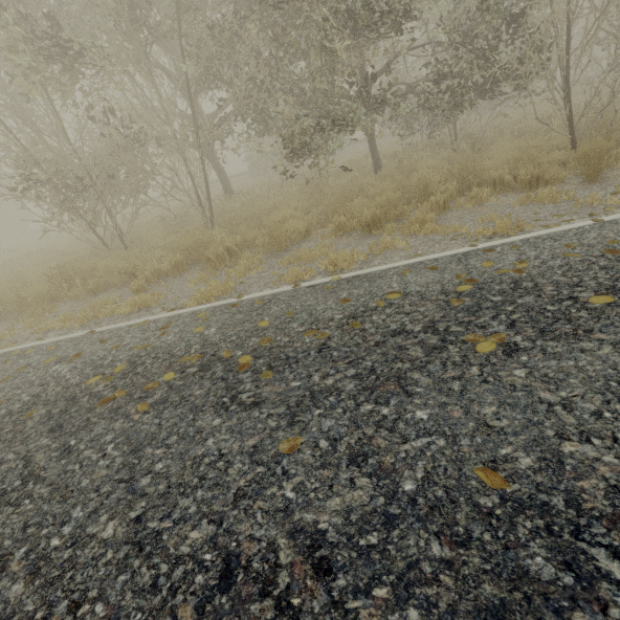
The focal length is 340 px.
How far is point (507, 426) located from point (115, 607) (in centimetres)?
200

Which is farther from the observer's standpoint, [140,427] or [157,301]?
[157,301]

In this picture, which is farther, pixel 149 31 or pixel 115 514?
pixel 149 31

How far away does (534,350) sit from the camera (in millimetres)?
2195

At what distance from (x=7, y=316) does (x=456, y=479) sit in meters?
9.67

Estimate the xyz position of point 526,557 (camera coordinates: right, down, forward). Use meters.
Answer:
(0.80, 0.91, 1.26)

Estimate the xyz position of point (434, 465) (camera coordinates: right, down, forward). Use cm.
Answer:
(61, 76, 167)

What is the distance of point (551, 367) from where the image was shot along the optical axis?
203cm

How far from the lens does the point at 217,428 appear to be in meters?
2.29

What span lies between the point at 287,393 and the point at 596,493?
1699 millimetres

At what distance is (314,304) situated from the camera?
12.3ft

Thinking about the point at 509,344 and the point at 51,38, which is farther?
the point at 51,38

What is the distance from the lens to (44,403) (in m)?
3.21

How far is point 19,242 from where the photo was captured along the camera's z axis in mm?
25292

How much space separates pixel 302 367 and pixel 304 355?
0.16m

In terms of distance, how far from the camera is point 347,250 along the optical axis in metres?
5.43

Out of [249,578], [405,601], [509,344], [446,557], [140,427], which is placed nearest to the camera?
[405,601]

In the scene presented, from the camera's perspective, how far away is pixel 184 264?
7169mm

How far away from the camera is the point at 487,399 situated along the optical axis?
1.94m

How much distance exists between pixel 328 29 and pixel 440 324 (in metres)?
7.40

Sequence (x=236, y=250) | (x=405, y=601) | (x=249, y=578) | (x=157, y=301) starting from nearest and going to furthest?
(x=405, y=601) < (x=249, y=578) < (x=157, y=301) < (x=236, y=250)

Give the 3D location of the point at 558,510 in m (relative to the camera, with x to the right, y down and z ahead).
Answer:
(1.00, 0.81, 1.37)

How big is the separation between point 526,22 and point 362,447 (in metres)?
10.4
